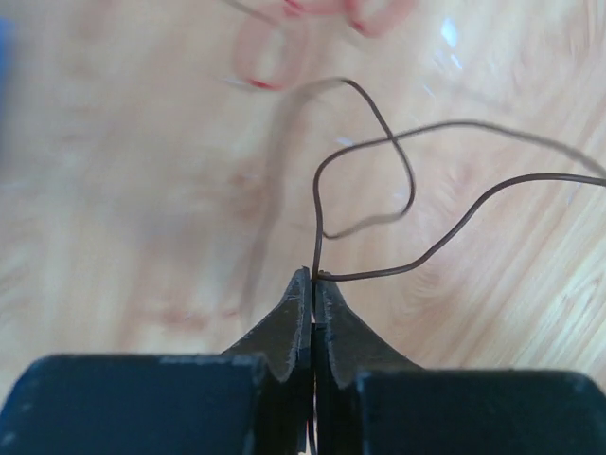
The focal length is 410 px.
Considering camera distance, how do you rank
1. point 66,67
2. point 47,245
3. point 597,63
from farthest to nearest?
point 47,245 > point 66,67 > point 597,63

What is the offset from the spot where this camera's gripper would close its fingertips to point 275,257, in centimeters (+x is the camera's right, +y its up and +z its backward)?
(-1.9, 0.2, -7.7)

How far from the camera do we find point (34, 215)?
0.23 metres

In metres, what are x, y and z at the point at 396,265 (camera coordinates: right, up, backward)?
(0.051, -0.021, -0.221)

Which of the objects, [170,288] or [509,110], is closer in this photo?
[509,110]

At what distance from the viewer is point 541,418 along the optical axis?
0.101ft

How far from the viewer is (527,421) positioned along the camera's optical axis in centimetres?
3.1

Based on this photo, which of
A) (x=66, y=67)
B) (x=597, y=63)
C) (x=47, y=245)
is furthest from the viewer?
(x=47, y=245)

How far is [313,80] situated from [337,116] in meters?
0.02

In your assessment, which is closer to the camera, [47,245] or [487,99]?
[487,99]

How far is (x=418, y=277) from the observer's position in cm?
22.2

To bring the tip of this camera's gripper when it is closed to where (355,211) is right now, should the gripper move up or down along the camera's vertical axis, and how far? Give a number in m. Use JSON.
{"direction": "up", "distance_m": 0.027}

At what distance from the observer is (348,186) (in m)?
0.21

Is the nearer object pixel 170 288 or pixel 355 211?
pixel 355 211

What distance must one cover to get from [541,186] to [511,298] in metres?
0.06

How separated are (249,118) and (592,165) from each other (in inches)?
6.82

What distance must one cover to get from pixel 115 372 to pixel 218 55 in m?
0.19

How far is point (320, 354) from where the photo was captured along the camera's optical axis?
7.9 cm

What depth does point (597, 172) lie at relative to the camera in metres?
0.20

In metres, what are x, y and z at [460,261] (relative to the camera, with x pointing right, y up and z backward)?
(0.085, -0.018, -0.217)

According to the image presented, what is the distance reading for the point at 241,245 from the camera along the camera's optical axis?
0.23 m

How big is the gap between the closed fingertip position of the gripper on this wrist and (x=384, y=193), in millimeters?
82

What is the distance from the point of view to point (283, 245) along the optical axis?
224mm

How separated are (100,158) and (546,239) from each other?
0.787 ft

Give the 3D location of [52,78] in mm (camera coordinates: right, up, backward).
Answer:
(-127, 76, -212)

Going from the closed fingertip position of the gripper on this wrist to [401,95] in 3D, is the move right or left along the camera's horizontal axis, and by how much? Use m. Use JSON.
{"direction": "right", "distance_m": 0.044}

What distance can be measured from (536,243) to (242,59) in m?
0.18
